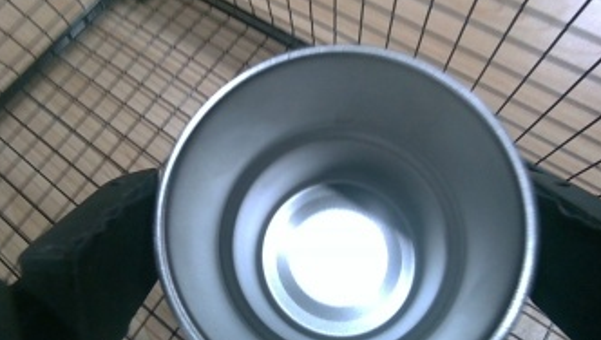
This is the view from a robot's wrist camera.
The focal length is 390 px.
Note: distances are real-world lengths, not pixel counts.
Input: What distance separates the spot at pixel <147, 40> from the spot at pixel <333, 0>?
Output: 10.4 cm
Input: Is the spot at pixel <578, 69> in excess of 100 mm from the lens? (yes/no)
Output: Yes
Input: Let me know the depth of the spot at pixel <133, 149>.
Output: 19.3 cm
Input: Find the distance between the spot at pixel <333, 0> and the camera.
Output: 19.7 cm
